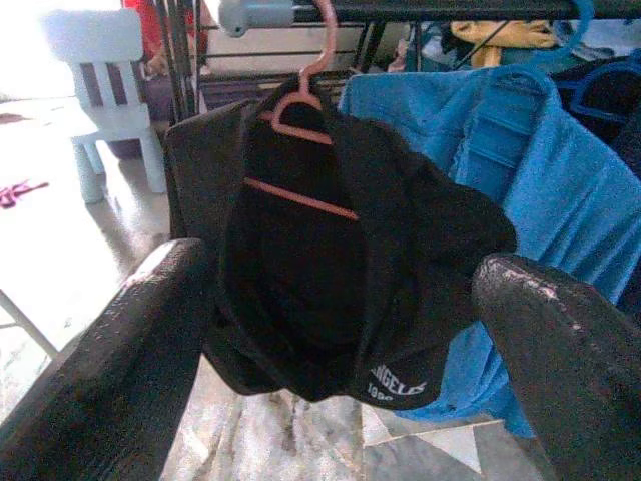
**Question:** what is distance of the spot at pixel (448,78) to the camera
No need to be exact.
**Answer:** 44 cm

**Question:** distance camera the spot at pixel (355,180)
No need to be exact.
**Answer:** 31 cm

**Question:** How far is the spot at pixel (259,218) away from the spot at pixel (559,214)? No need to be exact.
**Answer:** 34 cm

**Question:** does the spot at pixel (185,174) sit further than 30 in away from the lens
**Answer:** No

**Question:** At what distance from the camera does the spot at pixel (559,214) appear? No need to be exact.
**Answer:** 46 cm

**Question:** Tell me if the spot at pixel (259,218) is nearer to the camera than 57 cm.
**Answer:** Yes

